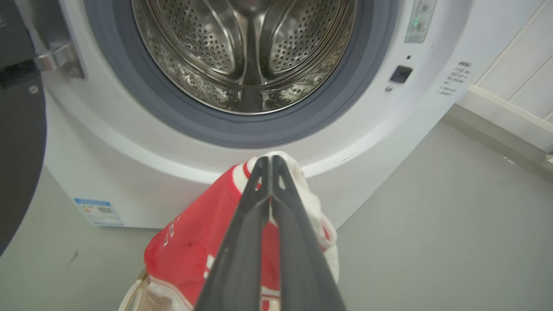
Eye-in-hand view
What's the depth of pixel 102,63 in this frame?
[a] 110 centimeters [b] 25 centimeters [c] 52 centimeters
b
Where along the depth axis is pixel 377,221, counting from the camera?
[a] 42 centimeters [b] 69 centimeters
b
the depth at pixel 147,143?
[a] 184 centimeters [b] 34 centimeters [c] 105 centimeters [d] 60 centimeters
b
What is the depth separation between pixel 66,97 and pixel 85,217, the farther of the two?
[a] 7 centimeters [b] 20 centimeters [c] 14 centimeters [d] 10 centimeters
b
Estimate the camera's range to pixel 432,29.
[a] 15 centimeters [b] 24 centimeters
b
What's the 3D distance pixel 432,29 to pixel 74,72?
[a] 23 centimeters [b] 12 centimeters [c] 43 centimeters [d] 82 centimeters
c
How far away does pixel 74,72 sit from the point where this was shot?
[a] 25 centimeters [b] 12 centimeters
a
How far is pixel 85,217 away from pixel 147,143?
[a] 29 centimeters [b] 20 centimeters [c] 43 centimeters
a
